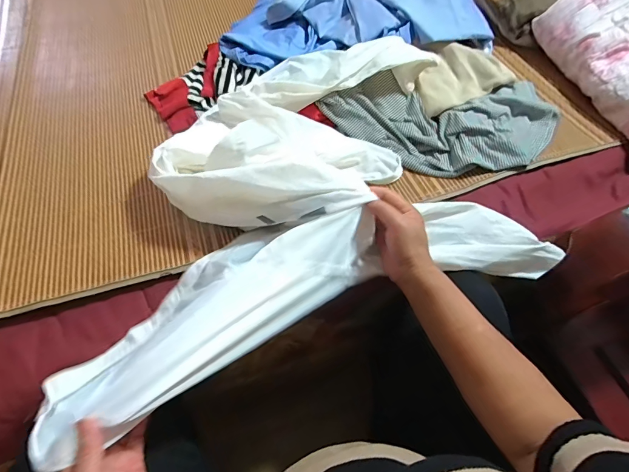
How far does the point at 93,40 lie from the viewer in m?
0.768

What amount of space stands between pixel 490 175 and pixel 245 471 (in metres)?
0.695

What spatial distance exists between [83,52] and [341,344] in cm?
76.8

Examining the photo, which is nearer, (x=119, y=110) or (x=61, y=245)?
(x=61, y=245)

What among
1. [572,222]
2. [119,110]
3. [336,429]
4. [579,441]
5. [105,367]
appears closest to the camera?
[579,441]

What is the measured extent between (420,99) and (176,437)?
631 millimetres

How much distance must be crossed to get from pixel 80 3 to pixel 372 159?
78.1 cm

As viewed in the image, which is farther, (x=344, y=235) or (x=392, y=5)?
(x=392, y=5)

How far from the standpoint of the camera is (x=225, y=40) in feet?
2.309

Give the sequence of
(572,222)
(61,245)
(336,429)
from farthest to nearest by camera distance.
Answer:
(336,429) > (572,222) > (61,245)

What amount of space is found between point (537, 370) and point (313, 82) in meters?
0.508

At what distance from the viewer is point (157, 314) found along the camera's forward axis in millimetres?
470

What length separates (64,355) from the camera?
0.445 m

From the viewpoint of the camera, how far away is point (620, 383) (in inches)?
22.45

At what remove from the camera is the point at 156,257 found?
1.670 feet

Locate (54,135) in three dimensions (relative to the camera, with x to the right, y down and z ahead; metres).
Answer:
(-0.445, -0.172, 0.623)

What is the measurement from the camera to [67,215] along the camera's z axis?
54.8 centimetres

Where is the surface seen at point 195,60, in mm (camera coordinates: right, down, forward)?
(-244, -360, 749)

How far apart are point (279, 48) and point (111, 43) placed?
1.213 ft

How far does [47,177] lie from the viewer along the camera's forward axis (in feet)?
1.895

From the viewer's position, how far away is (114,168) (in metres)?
0.601

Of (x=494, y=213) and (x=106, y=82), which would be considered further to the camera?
(x=106, y=82)

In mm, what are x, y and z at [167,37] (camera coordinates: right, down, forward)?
(-318, -427, 785)
